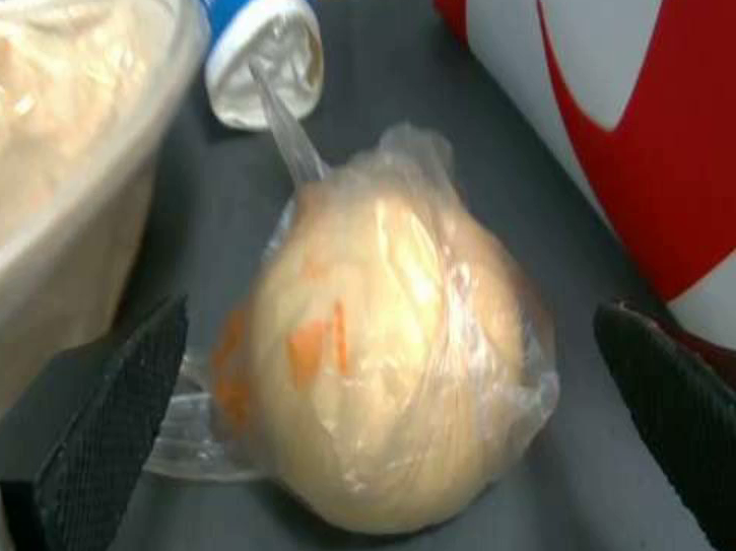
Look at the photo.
distance from the point at (602, 254) to the point at (74, 493) (mm): 164
distance from the point at (330, 75) to the point at (661, 444) (mm): 255
distance from the point at (78, 90) to the point at (666, 97) (mm): 239
the point at (63, 273) z-depth (mm): 147
closest to lens, the point at (602, 254) or the point at (661, 444): point at (661, 444)
the point at (666, 97) camera depth (mm): 139
the point at (330, 75) range from camera (mm): 310
the point at (74, 493) depth estimate (mm): 75
